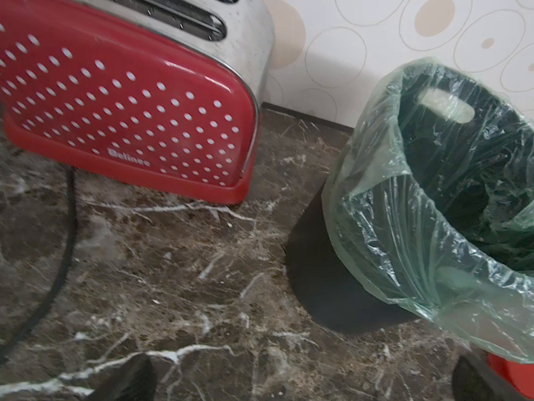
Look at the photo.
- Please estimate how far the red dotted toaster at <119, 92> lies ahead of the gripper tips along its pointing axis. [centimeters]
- Around 21.5 centimeters to go.
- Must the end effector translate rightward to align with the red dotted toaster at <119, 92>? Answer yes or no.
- no
